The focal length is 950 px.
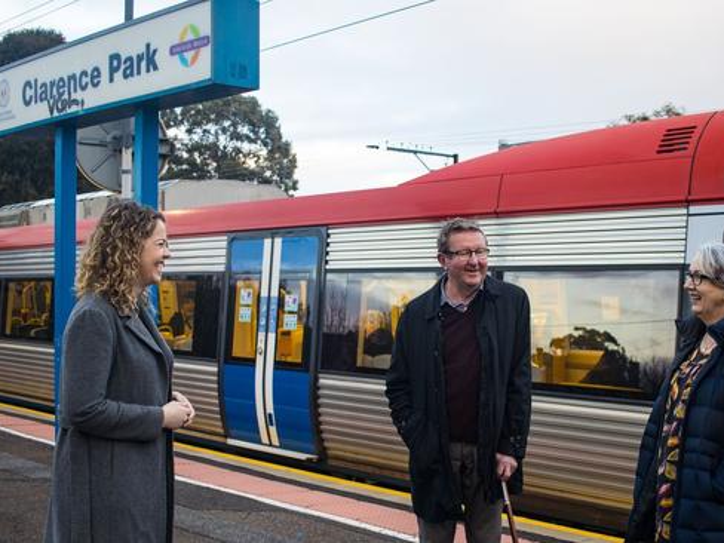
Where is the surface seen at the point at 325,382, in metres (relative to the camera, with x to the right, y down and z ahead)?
(-0.32, 0.99, 8.53)

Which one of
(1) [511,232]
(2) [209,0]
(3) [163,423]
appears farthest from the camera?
(1) [511,232]

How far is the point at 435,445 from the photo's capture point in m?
3.74

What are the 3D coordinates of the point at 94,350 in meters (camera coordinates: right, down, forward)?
(-0.82, 0.24, 2.94)

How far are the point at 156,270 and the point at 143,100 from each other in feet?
11.7

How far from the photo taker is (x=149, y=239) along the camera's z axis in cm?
310

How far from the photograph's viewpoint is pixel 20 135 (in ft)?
27.0

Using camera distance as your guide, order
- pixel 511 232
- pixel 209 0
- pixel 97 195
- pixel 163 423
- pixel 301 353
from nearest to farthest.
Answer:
pixel 163 423, pixel 209 0, pixel 511 232, pixel 301 353, pixel 97 195

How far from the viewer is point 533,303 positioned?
6.96 m

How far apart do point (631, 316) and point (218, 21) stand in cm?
329

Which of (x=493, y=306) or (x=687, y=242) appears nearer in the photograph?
(x=493, y=306)

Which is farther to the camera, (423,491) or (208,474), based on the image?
(208,474)

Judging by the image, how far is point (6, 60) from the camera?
39.7 m

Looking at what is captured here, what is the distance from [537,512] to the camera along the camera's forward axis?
281 inches

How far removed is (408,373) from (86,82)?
4.14 m

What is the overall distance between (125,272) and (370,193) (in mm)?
5442

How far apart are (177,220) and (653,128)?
589 cm

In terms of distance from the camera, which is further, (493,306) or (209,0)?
(209,0)

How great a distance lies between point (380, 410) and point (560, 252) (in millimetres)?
2200

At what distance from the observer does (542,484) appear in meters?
6.88

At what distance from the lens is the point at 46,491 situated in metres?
7.11

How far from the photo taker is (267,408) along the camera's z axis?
9.06 metres

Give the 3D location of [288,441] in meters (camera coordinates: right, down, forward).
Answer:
(-0.68, 1.58, 8.91)
